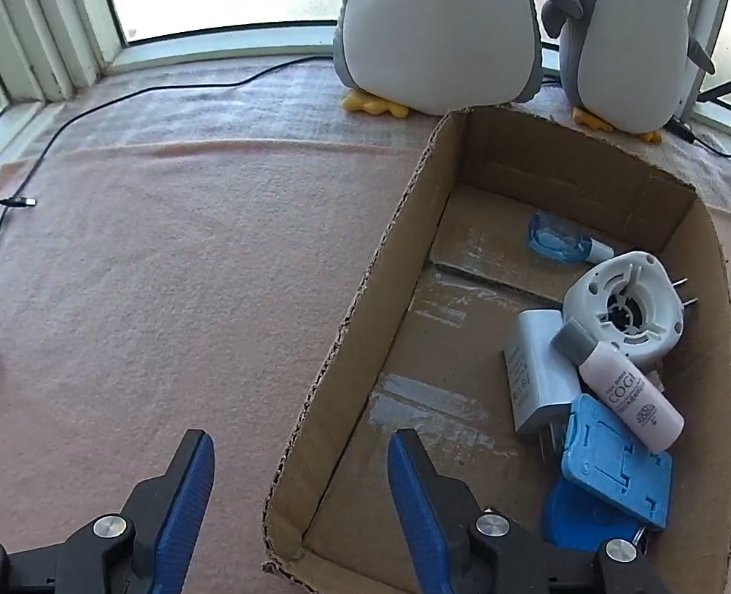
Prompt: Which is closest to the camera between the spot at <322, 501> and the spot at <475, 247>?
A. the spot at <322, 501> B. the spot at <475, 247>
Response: A

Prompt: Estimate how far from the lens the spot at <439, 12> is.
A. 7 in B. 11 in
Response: B

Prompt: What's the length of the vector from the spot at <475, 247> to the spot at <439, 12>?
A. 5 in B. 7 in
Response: B

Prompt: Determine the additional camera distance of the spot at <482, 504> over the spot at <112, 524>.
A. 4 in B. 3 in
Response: A

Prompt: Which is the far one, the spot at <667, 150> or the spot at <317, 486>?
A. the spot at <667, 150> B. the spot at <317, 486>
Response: A

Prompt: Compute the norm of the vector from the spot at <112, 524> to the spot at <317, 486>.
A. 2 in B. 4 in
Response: B

